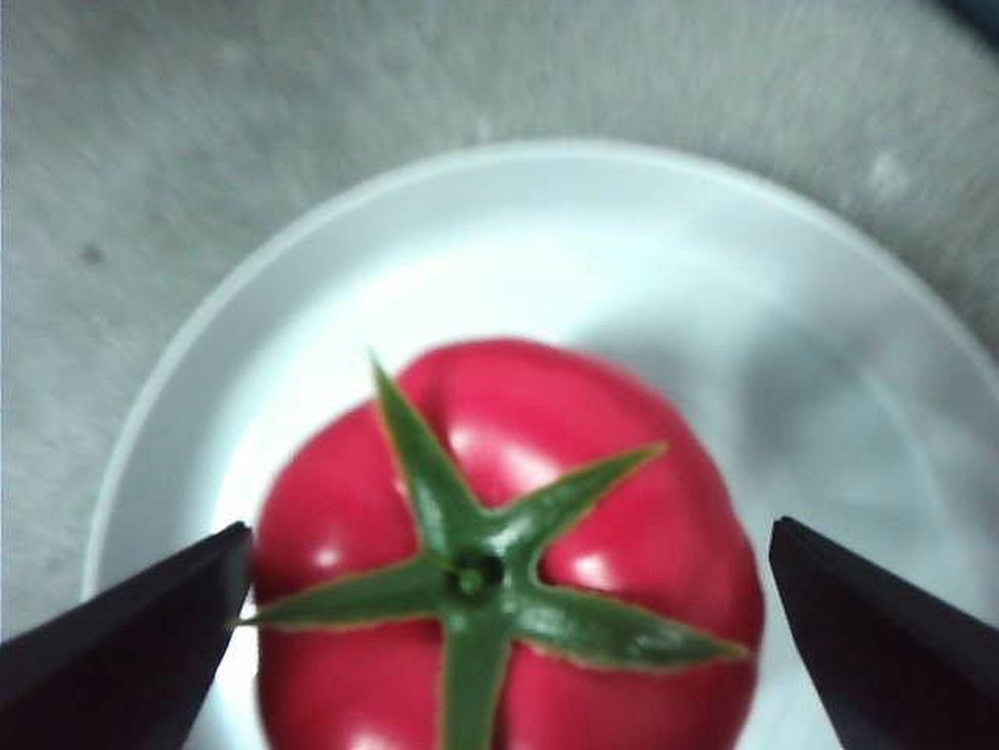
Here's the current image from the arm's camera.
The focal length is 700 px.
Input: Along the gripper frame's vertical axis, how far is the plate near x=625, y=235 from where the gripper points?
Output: 1.8 inches up
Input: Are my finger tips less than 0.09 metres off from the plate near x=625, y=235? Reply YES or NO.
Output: YES
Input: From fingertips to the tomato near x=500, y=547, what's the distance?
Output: 1.5 inches
